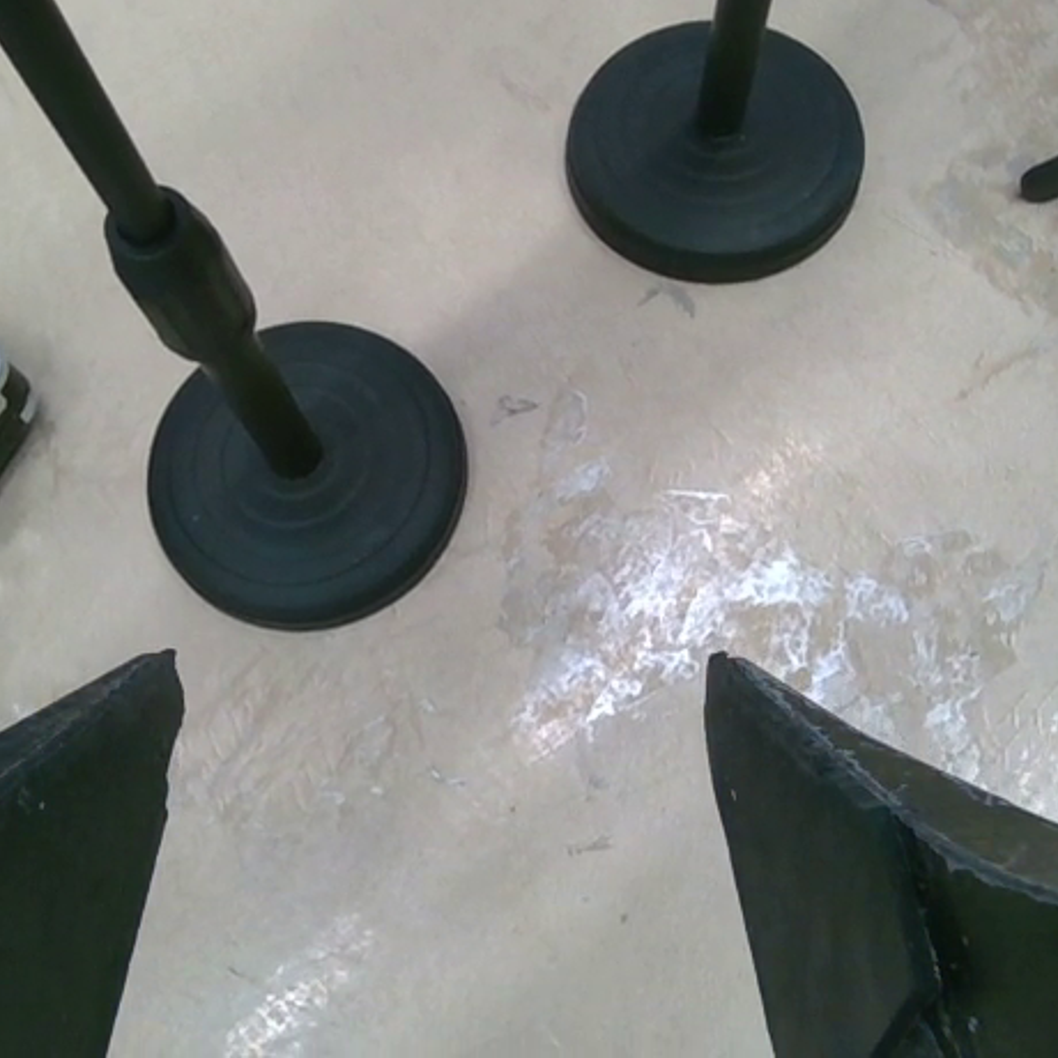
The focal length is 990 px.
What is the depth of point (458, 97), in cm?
39.4
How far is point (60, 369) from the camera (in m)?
0.367
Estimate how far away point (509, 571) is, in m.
0.331
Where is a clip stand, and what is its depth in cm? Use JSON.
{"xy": [718, 132], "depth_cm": 35.5}
